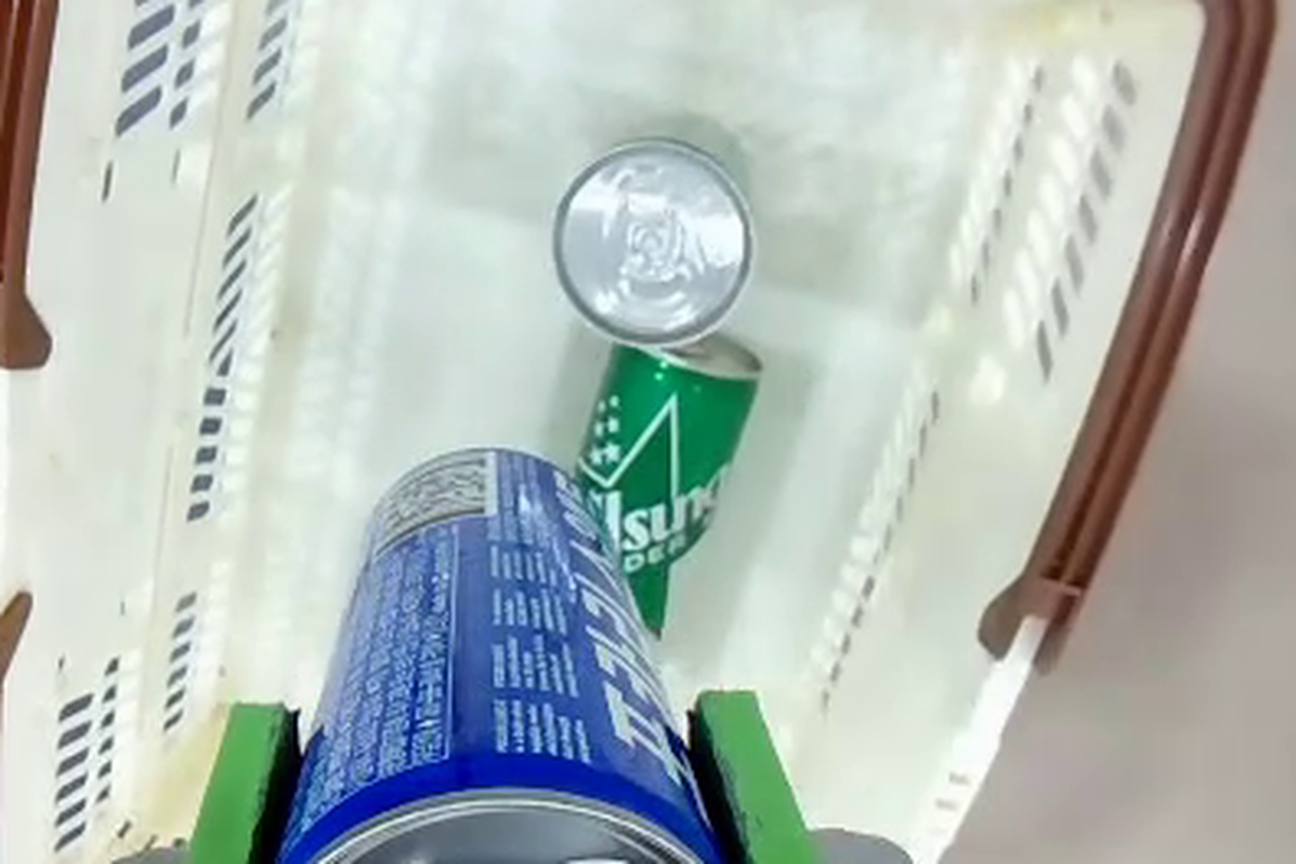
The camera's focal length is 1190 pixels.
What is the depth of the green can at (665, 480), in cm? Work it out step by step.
True size ≈ 4.8 cm
Endpoints: (582, 453), (715, 497)
Apparent size = √((715 − 582)² + (497 − 453)²) = 140 px
Depth = focal length × true size / apparent size = 1190 × 4.8 / 140 = 40.8 cm
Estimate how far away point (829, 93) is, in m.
0.389
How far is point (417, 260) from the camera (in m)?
0.438
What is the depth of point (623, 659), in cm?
14.2
